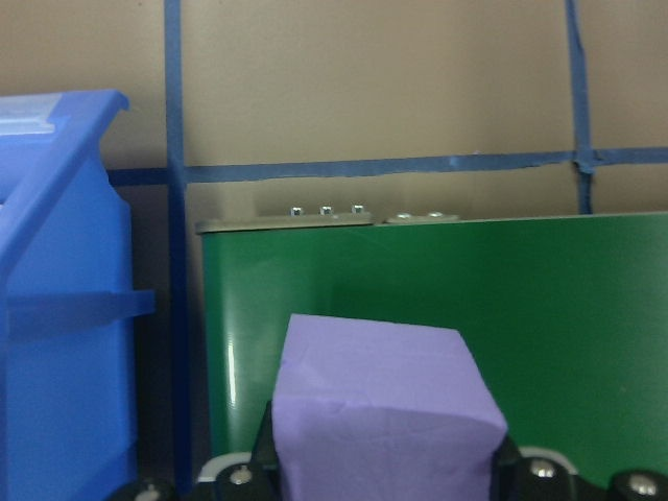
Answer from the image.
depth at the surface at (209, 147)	28.8 centimetres
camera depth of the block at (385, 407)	13.4 centimetres
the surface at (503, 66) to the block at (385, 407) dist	23.5 centimetres
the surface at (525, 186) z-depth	28.5 centimetres
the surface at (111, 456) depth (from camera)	23.8 centimetres
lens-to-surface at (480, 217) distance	28.4 centimetres
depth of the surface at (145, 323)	28.3 centimetres
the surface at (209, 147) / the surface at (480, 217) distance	16.6 centimetres
